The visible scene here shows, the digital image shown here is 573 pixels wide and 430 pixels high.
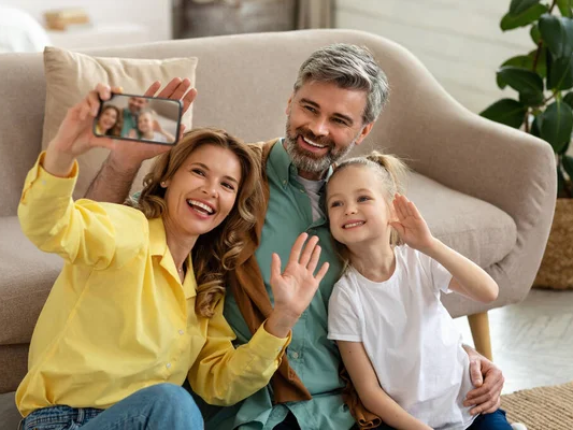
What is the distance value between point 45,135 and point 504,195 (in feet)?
4.12

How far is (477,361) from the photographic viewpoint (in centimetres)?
200

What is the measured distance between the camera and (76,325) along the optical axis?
1656 millimetres

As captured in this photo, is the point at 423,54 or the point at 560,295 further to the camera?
the point at 423,54

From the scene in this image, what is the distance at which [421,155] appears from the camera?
290 centimetres

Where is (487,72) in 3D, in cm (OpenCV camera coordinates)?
(96, -68, 452)

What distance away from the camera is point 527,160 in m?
2.58

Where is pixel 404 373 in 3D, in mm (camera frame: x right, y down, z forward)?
(240, 321, 1916)

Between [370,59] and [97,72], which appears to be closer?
[370,59]

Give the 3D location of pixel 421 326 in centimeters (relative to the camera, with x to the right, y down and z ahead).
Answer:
(28, 23, 192)

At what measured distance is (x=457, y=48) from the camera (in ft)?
15.4

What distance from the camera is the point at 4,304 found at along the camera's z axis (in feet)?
6.64

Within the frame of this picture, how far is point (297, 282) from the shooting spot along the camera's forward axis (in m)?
1.72

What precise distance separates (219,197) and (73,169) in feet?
1.28

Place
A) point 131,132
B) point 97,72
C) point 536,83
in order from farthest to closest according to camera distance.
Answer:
point 536,83 > point 97,72 > point 131,132

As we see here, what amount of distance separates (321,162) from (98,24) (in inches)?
148

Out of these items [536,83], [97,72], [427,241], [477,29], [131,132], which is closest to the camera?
[131,132]

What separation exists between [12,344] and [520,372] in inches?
56.7

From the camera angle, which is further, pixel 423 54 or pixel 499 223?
pixel 423 54

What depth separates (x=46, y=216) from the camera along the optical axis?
143cm

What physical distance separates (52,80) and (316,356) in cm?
107

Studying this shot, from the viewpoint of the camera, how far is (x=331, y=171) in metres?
2.07

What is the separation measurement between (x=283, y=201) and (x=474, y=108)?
283cm
